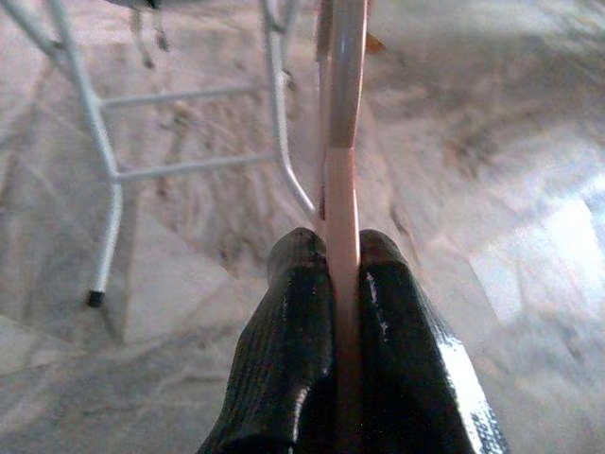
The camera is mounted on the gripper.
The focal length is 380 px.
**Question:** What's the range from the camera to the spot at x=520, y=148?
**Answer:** ~1.056 m

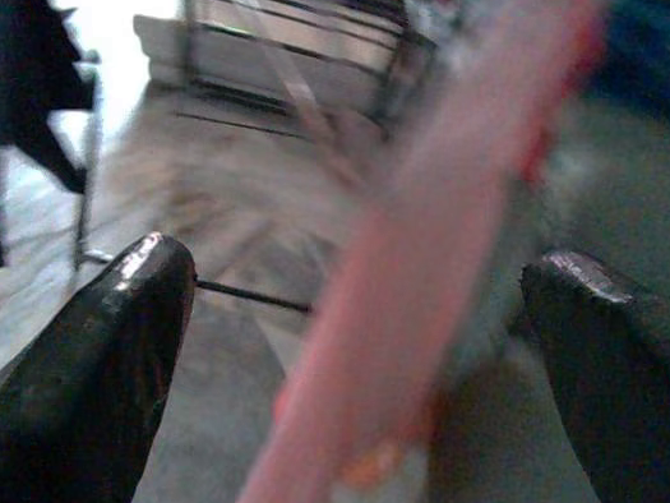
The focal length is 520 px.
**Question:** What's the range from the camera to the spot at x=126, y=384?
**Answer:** ~0.069 m

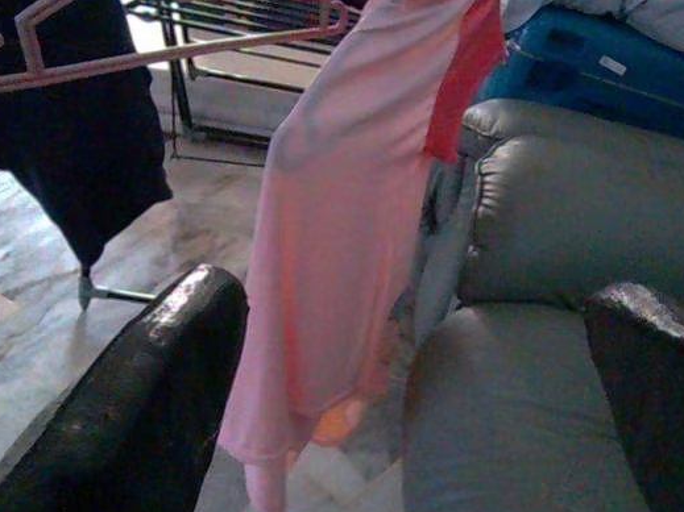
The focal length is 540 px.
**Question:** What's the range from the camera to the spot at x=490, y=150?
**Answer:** ~0.671 m

